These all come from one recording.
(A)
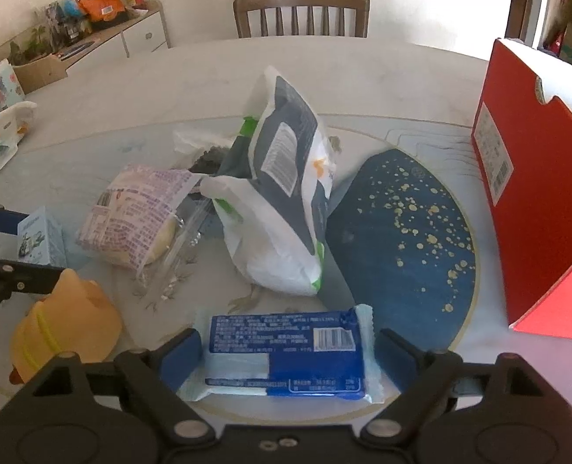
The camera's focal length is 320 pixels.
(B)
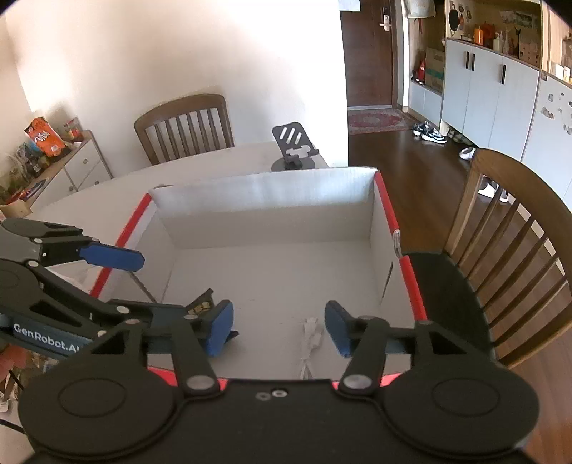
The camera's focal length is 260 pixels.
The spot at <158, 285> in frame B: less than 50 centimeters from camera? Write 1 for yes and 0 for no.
1
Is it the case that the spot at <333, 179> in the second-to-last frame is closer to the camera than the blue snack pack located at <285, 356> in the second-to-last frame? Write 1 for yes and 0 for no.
0
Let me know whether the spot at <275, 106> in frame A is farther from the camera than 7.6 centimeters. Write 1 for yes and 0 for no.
1
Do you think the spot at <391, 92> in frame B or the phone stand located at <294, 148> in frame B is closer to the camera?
The phone stand located at <294, 148> in frame B, it seems.
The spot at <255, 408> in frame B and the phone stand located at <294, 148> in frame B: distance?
They're about 43.6 centimeters apart.
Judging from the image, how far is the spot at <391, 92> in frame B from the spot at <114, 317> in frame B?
Close to 326.0 centimeters.
